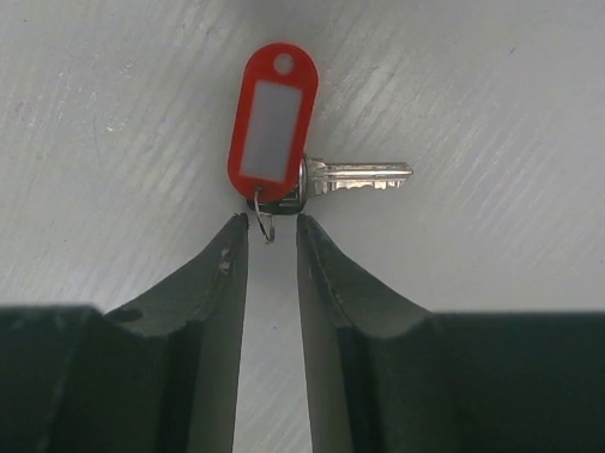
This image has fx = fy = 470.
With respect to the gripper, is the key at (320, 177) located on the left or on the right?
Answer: right
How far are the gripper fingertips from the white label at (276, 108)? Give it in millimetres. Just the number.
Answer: 38
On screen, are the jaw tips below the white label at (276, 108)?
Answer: yes
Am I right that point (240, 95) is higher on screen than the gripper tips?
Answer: yes
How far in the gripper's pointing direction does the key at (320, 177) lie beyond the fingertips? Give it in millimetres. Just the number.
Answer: 11
